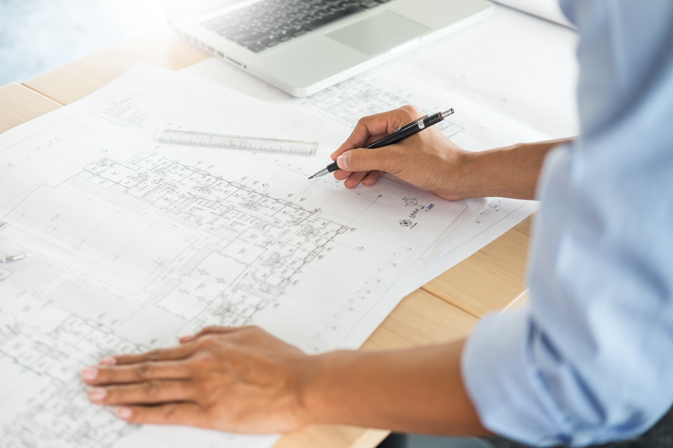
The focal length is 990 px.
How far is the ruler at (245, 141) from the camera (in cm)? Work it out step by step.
Edge pixels: (157, 135), (316, 149)
True size: about 15.6 cm
Size in the image = sqrt((316 - 157)^2 + (149 - 135)^2) = 160 px
Depth = focal length * true size / size in the image = 990 * 15.6 / 160 = 96.5 cm
